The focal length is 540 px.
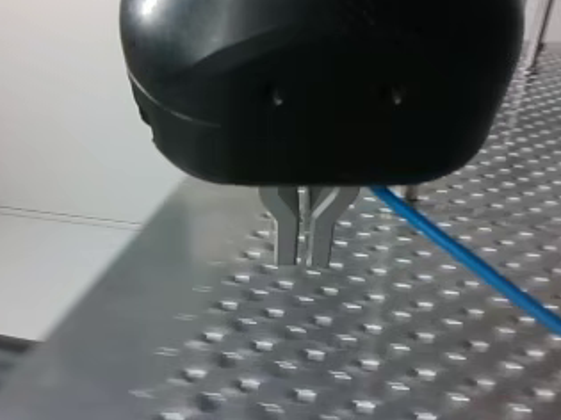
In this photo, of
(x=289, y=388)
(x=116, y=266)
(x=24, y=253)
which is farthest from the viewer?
(x=24, y=253)

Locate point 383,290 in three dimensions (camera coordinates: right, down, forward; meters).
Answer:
(0.045, 0.036, 0.238)

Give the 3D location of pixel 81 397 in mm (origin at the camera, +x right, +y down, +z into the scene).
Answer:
(-68, 64, 180)

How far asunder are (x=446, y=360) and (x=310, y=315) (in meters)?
0.05

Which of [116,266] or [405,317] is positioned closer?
[405,317]

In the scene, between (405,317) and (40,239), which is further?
(40,239)

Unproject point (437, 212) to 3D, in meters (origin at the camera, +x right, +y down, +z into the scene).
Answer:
(0.086, 0.002, 0.302)

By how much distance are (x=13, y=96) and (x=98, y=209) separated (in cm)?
36.4

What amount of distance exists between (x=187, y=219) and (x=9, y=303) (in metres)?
1.15

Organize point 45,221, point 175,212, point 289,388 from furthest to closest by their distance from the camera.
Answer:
point 45,221 → point 175,212 → point 289,388

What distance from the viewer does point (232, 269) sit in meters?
0.25

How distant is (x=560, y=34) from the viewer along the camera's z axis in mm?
1093

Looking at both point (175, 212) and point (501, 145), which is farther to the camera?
point (501, 145)

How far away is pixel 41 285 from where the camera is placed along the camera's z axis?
1.31 metres

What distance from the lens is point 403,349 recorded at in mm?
208

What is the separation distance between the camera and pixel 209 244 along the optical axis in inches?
10.50

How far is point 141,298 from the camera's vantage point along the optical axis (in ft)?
0.75

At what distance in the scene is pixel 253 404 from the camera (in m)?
0.18

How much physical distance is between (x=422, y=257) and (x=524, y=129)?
210 millimetres

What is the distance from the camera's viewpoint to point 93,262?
139.4cm

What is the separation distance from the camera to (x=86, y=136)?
1420mm

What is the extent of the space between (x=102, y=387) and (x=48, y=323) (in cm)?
112.1

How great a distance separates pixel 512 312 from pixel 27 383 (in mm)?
190
